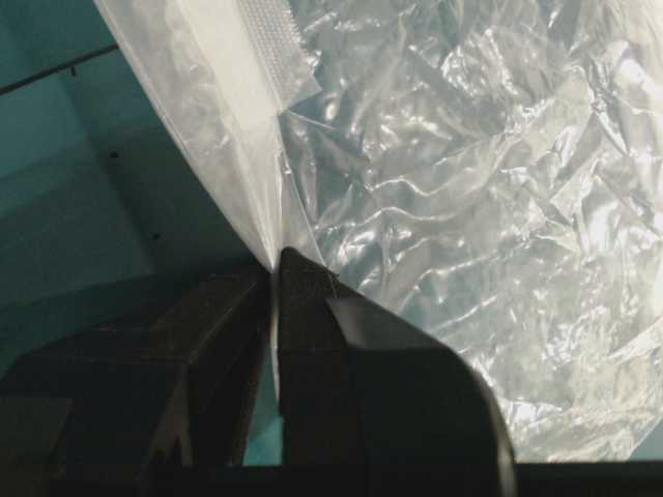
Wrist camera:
I'd like to know which is nearer the camera: the spot at pixel [153, 269] or the spot at pixel [350, 249]. spot at pixel [153, 269]
distance from camera to the spot at pixel [255, 101] in millimeters? 153
Depth-wise, the spot at pixel [67, 171] or the spot at pixel [495, 285]: which comes first? spot at pixel [67, 171]
What's the camera depth reading for the spot at pixel [338, 264] in millimeters? 167
The spot at pixel [255, 101] to the spot at pixel [350, 249], how far in millimeters? 44
